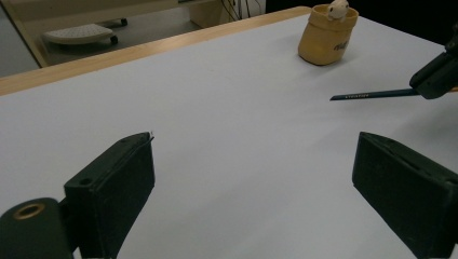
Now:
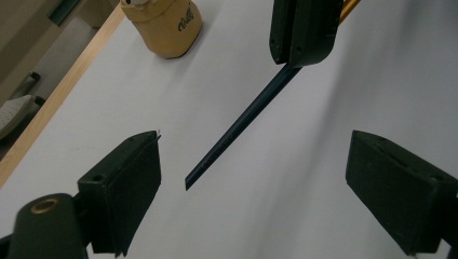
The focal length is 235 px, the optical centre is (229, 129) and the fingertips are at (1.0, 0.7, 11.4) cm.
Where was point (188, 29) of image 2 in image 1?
[337, 53]
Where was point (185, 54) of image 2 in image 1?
[321, 66]
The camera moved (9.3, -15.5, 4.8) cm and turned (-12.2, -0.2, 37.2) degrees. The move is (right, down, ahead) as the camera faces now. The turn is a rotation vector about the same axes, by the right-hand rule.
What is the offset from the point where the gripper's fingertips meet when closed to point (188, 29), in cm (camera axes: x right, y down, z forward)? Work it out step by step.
Same point in image 1: (337, 53)
Lens distortion: small
With the camera's turn undone = (337, 53) rotated by (12.2, 0.2, -37.2) degrees = (258, -64)
Shift in y = -64 - 29 = -93 px
Pixels from centre = -64 - 129 = -193 px
Depth = (focal length × move down - pixels from centre × move ahead) / shift = (235 × (-15.5) - (-193) × 4.8) / (-93) = (-3642.5 - (-926.4)) / (-93) = -2716.1 / (-93) = 29.2 cm
Right of the camera = (x - centre x) × depth / focal length = (188 - 229) × 29.2 / 235 = -5.1 cm
Down from the camera = (y - centre y) × depth / focal length = (29 - 129) × 29.2 / 235 = -12.4 cm
Offset = (right, down, depth) - fingertips = (-5.1, -12.4, 29.2) - (1.0, 0.7, 11.4) = (-6.1, -13.1, 17.8) cm
If I closed now, would that point be between the fingertips? no
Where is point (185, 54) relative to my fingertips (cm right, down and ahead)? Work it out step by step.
Same point in image 1: (321, 66)
Lens distortion: small
With the camera's turn undone = (321, 66) rotated by (12.2, 0.2, -37.2) degrees = (252, -39)
Shift in y = -39 - 54 = -93 px
Pixels from centre = -39 - 129 = -168 px
Depth = (focal length × move down - pixels from centre × move ahead) / shift = (235 × (-15.5) - (-168) × 4.8) / (-93) = (-3642.5 - (-806.4)) / (-93) = -2836.1 / (-93) = 30.5 cm
Right of the camera = (x - centre x) × depth / focal length = (185 - 229) × 30.5 / 235 = -5.7 cm
Down from the camera = (y - centre y) × depth / focal length = (54 - 129) × 30.5 / 235 = -9.7 cm
Offset = (right, down, depth) - fingertips = (-5.7, -9.7, 30.5) - (1.0, 0.7, 11.4) = (-6.7, -10.4, 19.1) cm
If I closed now, would that point be between the fingertips? no
